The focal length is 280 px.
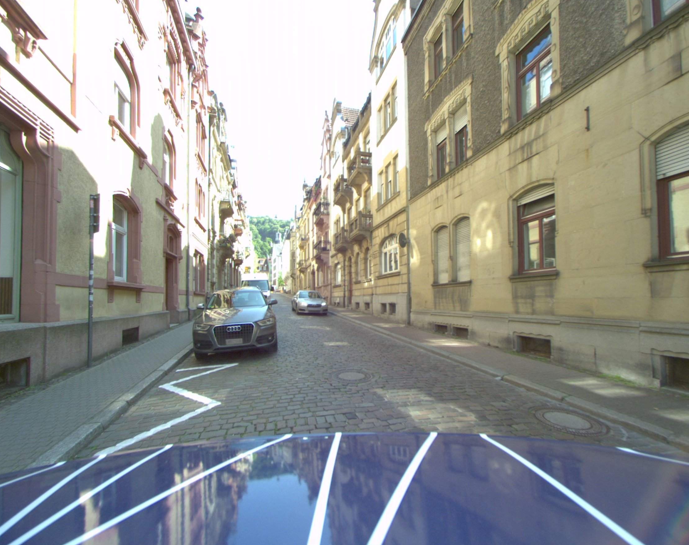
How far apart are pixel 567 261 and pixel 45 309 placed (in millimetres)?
9118

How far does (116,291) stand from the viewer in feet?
20.7

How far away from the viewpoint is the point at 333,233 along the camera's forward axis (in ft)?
79.1

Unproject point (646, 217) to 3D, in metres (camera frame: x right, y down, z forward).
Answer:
(4.55, -0.81, 4.41)

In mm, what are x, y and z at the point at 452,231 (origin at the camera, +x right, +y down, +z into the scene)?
(3319, -1236, 8878)

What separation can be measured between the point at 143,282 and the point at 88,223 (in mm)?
3434

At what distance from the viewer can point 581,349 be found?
505 cm

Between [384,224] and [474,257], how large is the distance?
6.15 meters

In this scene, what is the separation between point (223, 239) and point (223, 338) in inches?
670

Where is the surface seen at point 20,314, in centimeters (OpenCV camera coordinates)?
(-492, 64, 415)

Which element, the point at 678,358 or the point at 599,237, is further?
the point at 599,237

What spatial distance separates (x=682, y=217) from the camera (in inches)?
179

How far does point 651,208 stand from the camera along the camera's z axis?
14.3 ft

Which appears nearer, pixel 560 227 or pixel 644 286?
pixel 644 286

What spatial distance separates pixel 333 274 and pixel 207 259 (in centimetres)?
1021

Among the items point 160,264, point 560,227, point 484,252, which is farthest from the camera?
point 160,264

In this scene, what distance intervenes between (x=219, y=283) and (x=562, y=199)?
2188cm

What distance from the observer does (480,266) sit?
24.9 feet

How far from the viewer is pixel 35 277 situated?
430cm

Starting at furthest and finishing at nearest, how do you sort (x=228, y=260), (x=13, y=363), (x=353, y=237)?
(x=228, y=260)
(x=353, y=237)
(x=13, y=363)

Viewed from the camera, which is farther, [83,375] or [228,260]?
[228,260]

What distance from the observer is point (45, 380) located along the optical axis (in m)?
4.17

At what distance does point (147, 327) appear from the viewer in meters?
7.94
